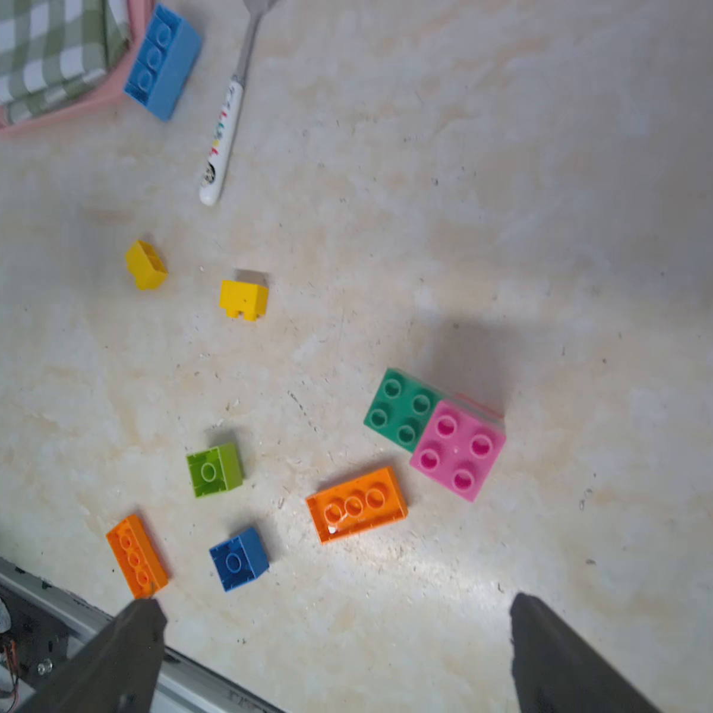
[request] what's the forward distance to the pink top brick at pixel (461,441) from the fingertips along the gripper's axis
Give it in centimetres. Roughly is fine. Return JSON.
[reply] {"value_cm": 10}
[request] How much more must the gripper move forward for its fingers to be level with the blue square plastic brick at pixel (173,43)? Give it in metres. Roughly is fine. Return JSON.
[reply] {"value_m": 0.28}
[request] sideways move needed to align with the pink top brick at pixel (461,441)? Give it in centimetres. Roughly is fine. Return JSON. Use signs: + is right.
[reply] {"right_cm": 6}
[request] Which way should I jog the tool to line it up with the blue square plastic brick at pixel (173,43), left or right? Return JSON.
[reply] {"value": "left"}
